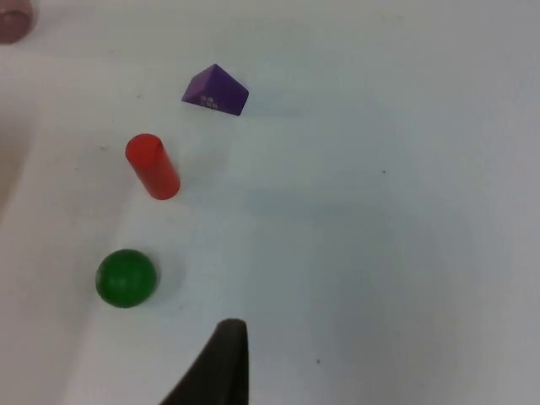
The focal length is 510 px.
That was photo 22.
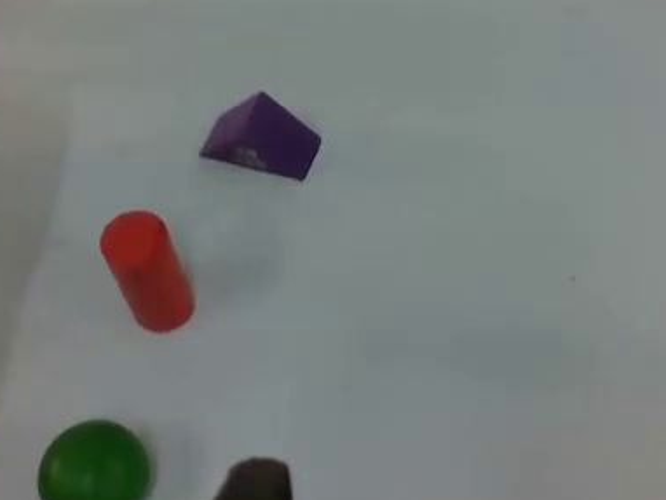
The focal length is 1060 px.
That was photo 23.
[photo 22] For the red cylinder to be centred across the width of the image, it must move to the right.
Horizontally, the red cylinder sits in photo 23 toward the left.
